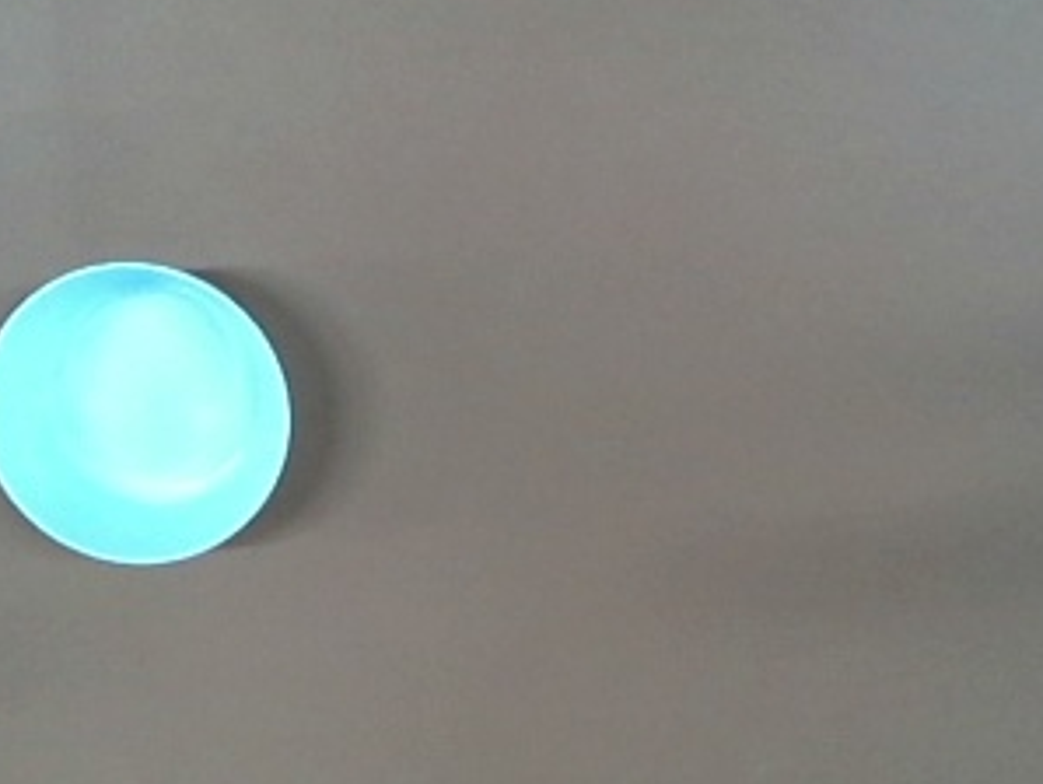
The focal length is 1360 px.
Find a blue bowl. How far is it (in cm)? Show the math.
Location: (134, 418)
Endpoints: (134, 264), (134, 561)
Apparent span = 561 - 264 = 297 px
Actual span ~ 12.0 cm
Depth = focal length * actual span / apparent span = 1360 * 12.0 / 297 = 54.9 cm
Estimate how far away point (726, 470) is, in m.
0.563
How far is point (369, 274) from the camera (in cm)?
55.1
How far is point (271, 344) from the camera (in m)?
0.555
